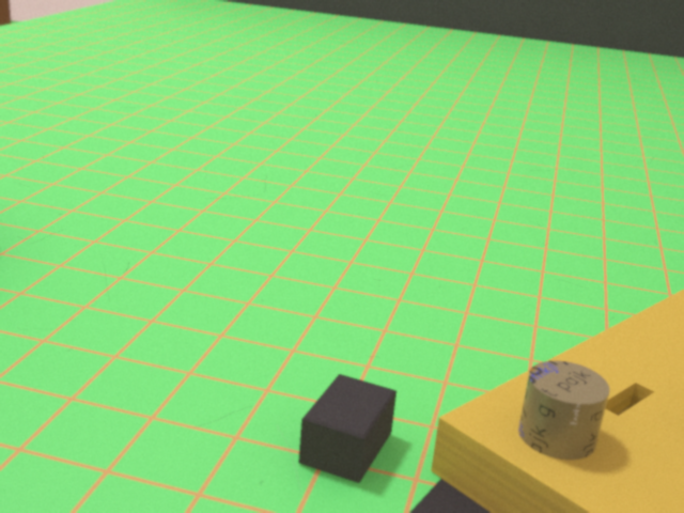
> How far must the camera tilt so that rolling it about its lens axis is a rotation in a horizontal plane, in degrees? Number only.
66
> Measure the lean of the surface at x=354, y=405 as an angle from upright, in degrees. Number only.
90
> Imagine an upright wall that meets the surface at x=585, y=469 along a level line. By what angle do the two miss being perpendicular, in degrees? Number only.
0
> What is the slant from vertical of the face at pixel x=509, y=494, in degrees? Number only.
0
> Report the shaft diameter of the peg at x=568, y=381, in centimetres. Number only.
2.1
